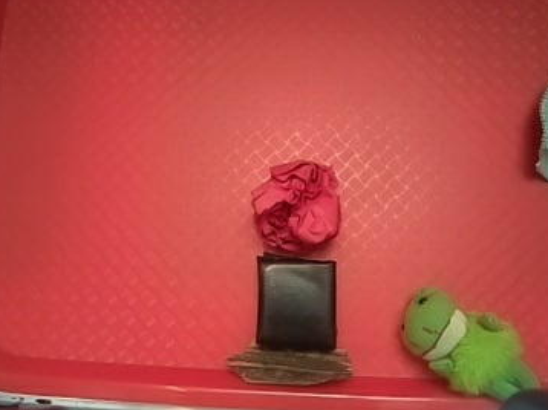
The actual distance between the point at (358, 361) and the point at (244, 208) is close to 109 mm.
Measured from the camera, the point at (201, 403) is 263 mm away.
Along the camera's viewing axis, the point at (260, 117) is 304 mm out.
Measured from the camera, the point at (264, 126) is 303 mm away.
From the lens, the point at (358, 361) is about 275 mm away.
Between the point at (201, 403) and the point at (260, 117), the distance is 167 mm.
The distance between the lens and the point at (231, 207) is 294 mm.
Along the camera's viewing axis, the point at (80, 196) is 297 mm out.
